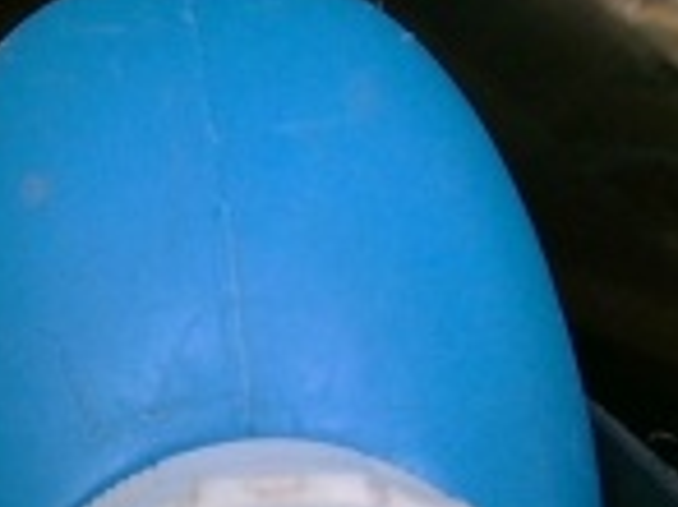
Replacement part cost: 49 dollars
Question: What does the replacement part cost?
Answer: The replacement part costs 49 dollars.

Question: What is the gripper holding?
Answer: No gripper is clearly visible.

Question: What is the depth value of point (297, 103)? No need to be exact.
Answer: I'd say 9 centimetres.

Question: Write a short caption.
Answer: A close-up of a smooth, rounded blue object with a white part at the bottom edge.

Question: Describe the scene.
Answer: A rounded blue object with a thin seam line running down it fills most of the view. A curved white part shows at the bottom, and the background on the right is dark. The picture is rather blurry.

